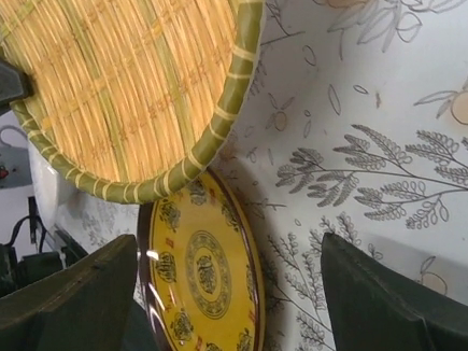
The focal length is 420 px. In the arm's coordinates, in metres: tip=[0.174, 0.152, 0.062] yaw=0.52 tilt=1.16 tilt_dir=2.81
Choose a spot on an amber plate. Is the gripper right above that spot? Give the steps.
Amber plate: at (200, 268)
Spot straight below the gripper: (335, 225)
Gap right in the picture ~ -0.107 m
Gap up in the picture ~ -0.047 m
Picture right, in the arm's axes = (cos(yaw), sin(yaw)) = (cos(0.52), sin(0.52)) = (0.868, 0.497)
Picture up, in the arm's axes = (-sin(yaw), cos(yaw)) = (-0.497, 0.868)
Move = gap right * picture right + gap up * picture up = -0.107 * (0.868, 0.497) + (-0.047) * (-0.497, 0.868) = (-0.070, -0.094) m
New position = tip + move = (0.174, 0.152) + (-0.070, -0.094) = (0.104, 0.058) m
Distance to move = sqrt((-0.070)**2 + (-0.094)**2) = 0.117 m
Lined up (within 0.02 m)? 0.117 >= 0.02, so no
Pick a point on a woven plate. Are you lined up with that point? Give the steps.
Woven plate: at (130, 22)
Spot straight below the gripper: (335, 225)
Gap right in the picture ~ -0.048 m
Gap up in the picture ~ 0.083 m
Picture right, in the arm's axes = (cos(yaw), sin(yaw)) = (cos(0.52), sin(0.52)) = (0.868, 0.497)
Picture up, in the arm's axes = (-sin(yaw), cos(yaw)) = (-0.497, 0.868)
Move = gap right * picture right + gap up * picture up = -0.048 * (0.868, 0.497) + 0.083 * (-0.497, 0.868) = (-0.083, 0.048) m
New position = tip + move = (0.174, 0.152) + (-0.083, 0.048) = (0.091, 0.200) m
Distance to move = sqrt((-0.083)**2 + 0.048**2) = 0.096 m
Lined up (within 0.02 m)? 0.096 >= 0.02, so no
